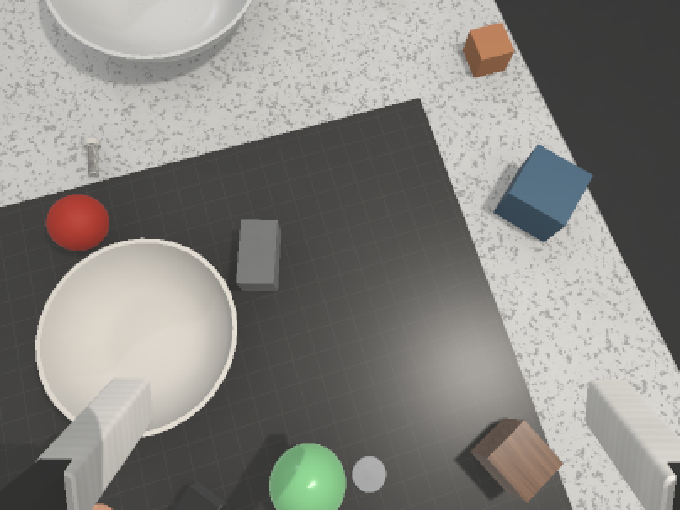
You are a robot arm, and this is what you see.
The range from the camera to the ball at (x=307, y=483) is 351 millimetres.
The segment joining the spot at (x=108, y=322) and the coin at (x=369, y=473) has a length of 207 millimetres.
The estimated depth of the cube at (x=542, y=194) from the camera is 401 millimetres.
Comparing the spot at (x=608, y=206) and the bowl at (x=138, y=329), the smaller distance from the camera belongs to the bowl at (x=138, y=329).
